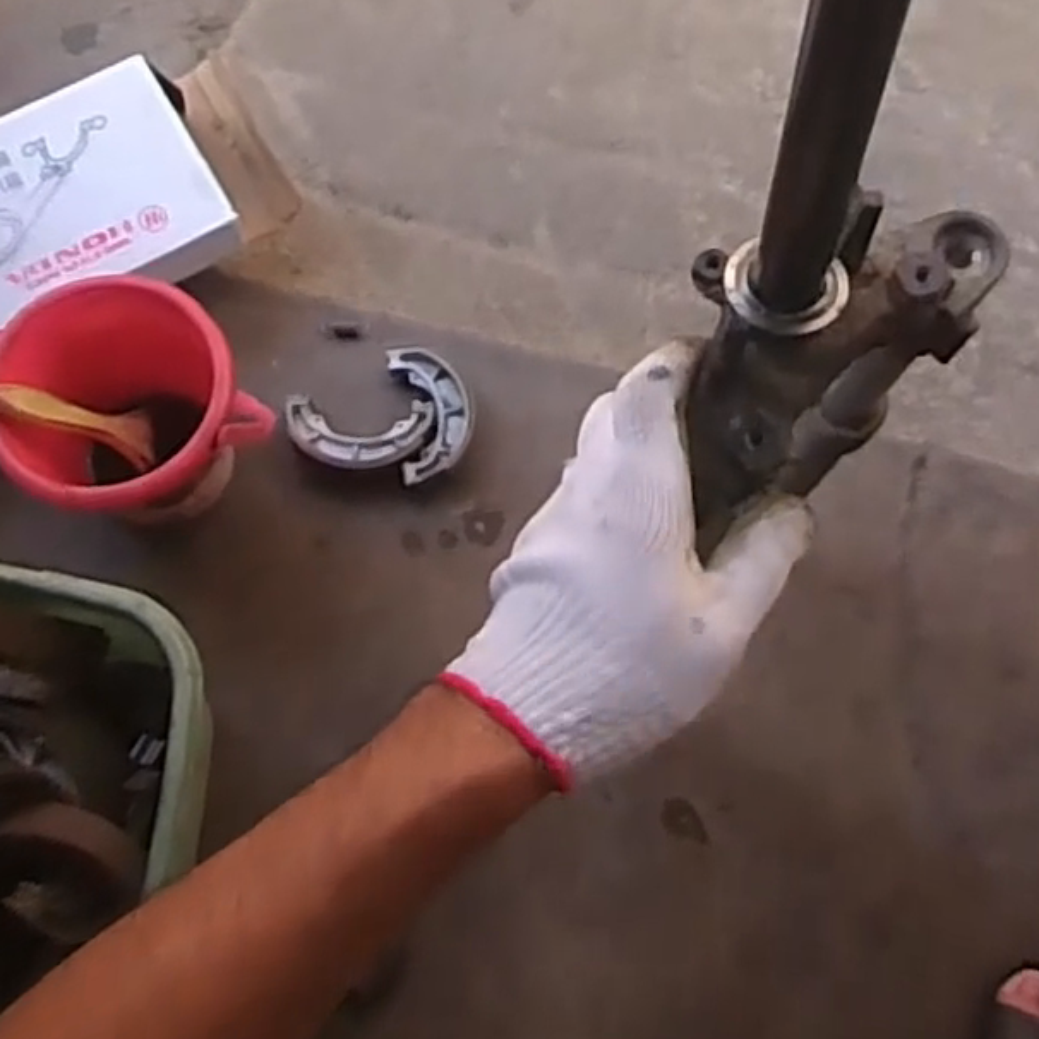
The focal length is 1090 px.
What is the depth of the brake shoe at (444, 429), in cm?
79.6
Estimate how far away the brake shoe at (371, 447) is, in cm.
79.0
